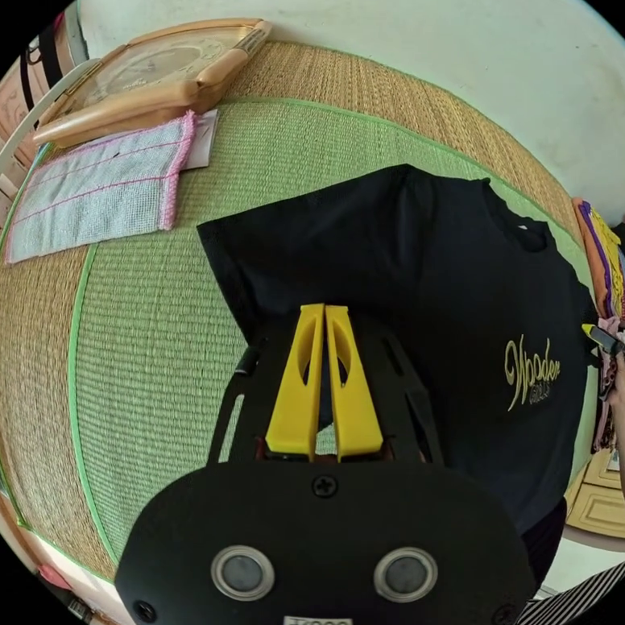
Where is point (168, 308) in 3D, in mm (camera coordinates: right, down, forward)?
(-123, -4, 173)

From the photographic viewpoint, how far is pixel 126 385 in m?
0.153

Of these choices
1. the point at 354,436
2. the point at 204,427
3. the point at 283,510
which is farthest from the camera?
the point at 204,427

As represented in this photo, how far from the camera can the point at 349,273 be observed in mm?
211

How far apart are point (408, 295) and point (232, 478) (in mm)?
219

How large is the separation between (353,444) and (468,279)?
0.264 metres

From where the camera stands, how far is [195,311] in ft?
0.582

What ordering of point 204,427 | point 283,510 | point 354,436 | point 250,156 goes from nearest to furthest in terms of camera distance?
point 283,510
point 354,436
point 204,427
point 250,156

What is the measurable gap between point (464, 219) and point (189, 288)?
0.335m

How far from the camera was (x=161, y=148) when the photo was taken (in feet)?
0.580

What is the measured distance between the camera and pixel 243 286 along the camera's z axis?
7.43 inches

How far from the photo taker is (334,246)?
0.692ft

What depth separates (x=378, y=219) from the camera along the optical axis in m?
0.221

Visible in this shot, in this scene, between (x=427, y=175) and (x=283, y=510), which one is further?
(x=427, y=175)

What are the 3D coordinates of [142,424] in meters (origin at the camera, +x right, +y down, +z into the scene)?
(-0.149, 0.095, 0.150)

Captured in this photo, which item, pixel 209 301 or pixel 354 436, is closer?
pixel 354 436

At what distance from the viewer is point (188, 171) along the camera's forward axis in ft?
0.637

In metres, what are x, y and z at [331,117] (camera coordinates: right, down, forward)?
(0.022, -0.263, 0.239)

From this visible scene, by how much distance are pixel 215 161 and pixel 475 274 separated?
33.5 cm

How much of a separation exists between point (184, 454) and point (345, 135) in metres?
0.388

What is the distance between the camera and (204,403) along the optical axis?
16.6cm

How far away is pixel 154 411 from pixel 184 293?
105mm

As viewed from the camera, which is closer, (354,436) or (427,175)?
(354,436)
